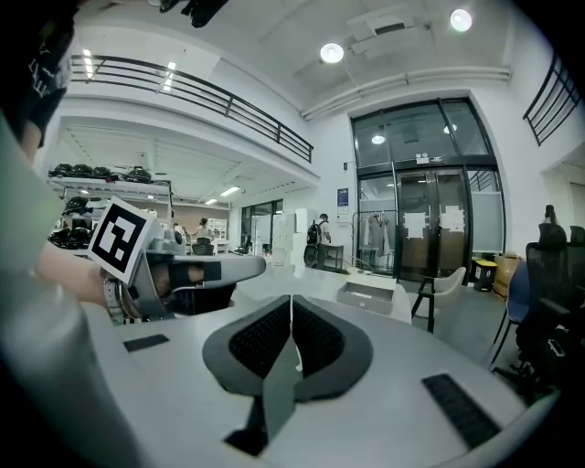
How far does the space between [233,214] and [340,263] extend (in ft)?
16.840

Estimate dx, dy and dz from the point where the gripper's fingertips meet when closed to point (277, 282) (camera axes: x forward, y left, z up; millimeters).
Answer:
(735, 87, -281)

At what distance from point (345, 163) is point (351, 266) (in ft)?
8.628

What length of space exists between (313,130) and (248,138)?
114.76 inches

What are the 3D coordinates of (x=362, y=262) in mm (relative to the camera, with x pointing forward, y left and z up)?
(3263, -1788, -833)

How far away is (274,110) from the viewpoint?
3.021m

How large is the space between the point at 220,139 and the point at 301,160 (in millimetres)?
1952

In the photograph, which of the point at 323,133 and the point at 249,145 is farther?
the point at 323,133

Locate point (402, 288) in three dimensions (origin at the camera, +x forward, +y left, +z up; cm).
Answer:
(67.7, -67.4, -35.6)

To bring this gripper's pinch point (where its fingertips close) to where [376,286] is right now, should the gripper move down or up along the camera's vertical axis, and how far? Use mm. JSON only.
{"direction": "down", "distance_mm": 218}

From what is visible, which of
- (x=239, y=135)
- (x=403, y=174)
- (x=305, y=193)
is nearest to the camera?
(x=239, y=135)

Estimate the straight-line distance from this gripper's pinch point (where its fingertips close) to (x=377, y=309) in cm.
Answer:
58.7

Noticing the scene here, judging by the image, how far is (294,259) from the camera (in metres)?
3.747

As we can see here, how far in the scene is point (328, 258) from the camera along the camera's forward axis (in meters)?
3.375

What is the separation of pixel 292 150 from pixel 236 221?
13.626ft

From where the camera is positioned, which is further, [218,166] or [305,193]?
[305,193]

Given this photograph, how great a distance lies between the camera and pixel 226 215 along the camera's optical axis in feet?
20.928

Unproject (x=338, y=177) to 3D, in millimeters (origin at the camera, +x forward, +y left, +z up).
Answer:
(3445, -1229, 1393)

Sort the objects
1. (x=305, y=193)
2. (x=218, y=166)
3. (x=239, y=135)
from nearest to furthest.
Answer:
(x=239, y=135)
(x=218, y=166)
(x=305, y=193)

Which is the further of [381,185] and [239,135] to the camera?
[381,185]

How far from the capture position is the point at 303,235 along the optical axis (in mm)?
3570

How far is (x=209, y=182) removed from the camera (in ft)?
13.355

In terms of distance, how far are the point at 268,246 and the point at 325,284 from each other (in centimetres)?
468.7

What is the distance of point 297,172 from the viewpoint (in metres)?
3.196

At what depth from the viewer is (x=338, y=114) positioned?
11.129 feet

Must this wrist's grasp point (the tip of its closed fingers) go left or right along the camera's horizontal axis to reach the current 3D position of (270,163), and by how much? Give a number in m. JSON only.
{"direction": "left", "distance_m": 0.437}

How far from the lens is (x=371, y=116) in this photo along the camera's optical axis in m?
3.043
